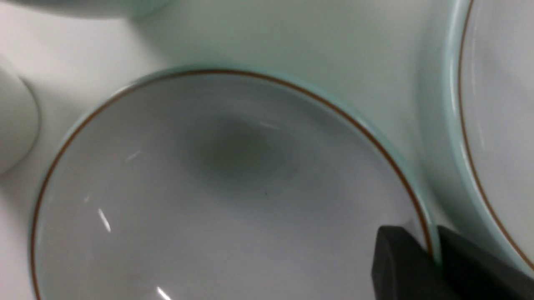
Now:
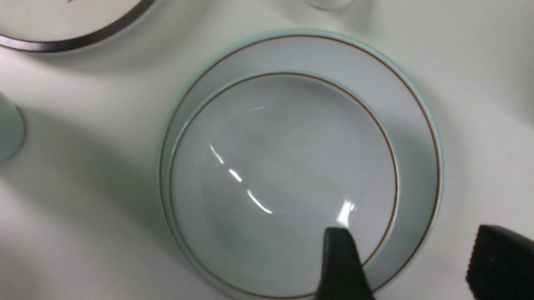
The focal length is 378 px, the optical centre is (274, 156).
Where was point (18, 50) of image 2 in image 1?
out of view
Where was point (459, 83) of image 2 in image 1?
out of view
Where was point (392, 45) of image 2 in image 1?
out of view
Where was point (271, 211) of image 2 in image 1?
out of view
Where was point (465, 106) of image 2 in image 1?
out of view
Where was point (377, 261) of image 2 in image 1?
out of view
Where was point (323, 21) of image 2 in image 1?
out of view
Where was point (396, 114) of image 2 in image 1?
out of view
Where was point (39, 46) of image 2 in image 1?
out of view
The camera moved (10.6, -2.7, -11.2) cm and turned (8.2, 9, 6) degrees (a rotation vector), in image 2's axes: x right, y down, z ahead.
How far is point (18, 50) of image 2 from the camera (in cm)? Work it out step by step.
In image 1: out of view, so can't triangulate
Depth ≈ 25.4 cm
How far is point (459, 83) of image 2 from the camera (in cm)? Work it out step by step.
In image 1: out of view, so can't triangulate
Depth ≈ 26.2 cm
